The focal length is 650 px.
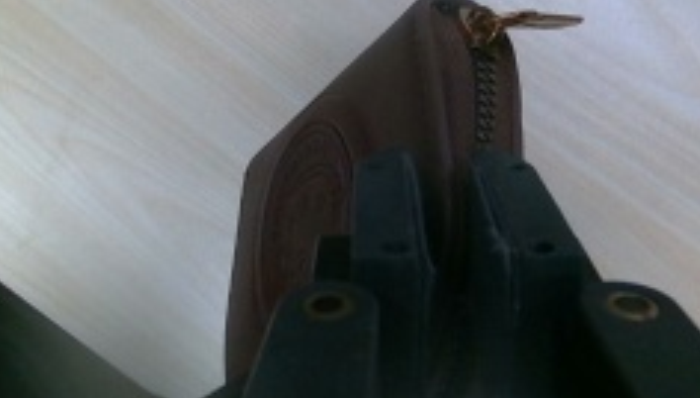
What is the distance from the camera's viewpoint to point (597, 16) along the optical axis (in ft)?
0.74

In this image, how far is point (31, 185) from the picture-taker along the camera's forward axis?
0.27 metres

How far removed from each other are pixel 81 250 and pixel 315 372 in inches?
9.46

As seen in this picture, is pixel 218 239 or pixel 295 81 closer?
pixel 295 81

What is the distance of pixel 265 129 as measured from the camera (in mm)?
253

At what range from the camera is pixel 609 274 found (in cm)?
25.0

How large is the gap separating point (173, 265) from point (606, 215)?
0.576 ft

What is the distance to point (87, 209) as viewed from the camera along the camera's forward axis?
27.2cm

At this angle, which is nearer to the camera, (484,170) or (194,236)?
(484,170)

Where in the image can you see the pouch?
(318,164)

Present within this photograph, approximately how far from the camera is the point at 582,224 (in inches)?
9.69

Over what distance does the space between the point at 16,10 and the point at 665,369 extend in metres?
0.27

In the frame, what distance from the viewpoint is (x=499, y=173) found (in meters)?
0.10

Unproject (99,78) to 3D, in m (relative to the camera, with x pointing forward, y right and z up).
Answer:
(0.257, -0.099, 0.048)

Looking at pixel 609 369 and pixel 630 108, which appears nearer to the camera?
pixel 609 369

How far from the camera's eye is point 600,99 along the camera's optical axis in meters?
0.23

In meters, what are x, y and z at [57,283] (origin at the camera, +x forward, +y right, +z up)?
(0.282, -0.124, -0.036)

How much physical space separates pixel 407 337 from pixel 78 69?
21.9 centimetres
